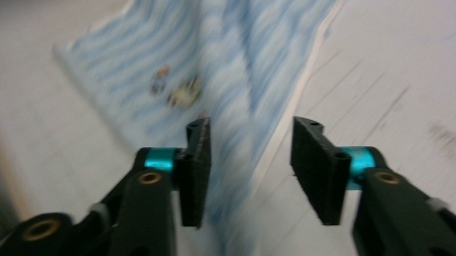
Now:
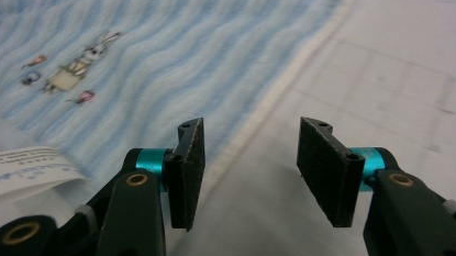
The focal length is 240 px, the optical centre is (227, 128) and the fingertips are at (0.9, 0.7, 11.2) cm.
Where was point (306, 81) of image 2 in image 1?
[306, 86]
